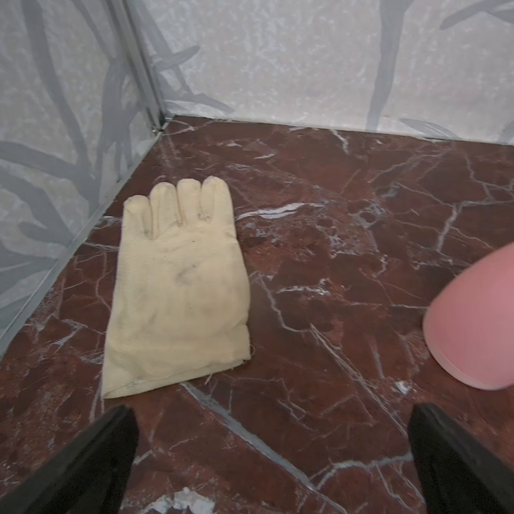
If you stood in front of the camera looking at it, would the cream glove be on your left? Answer: no
Nudging the cream glove so it sits further from the image's vertical centre line means moving it which way, right or left? Answer: left
